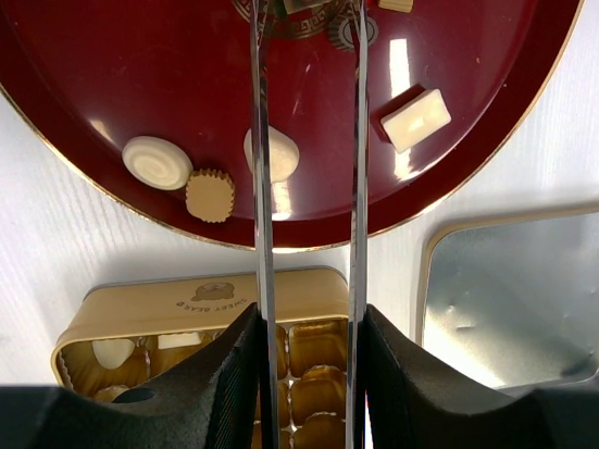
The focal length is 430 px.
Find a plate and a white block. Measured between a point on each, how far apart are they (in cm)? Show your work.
Plate: at (98, 73), depth ≈ 22.2 cm
White block: at (424, 114), depth ≈ 24.0 cm
Difference in the image plane ≈ 17.6 cm
Depth difference = 24.0 - 22.2 = 1.8 cm
Distance = √(difference in the image plane² + depth difference²) = √(17.6² + 1.8²) = 17.7 cm
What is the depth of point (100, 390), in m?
0.261
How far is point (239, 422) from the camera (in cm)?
9.4
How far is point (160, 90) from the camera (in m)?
0.230
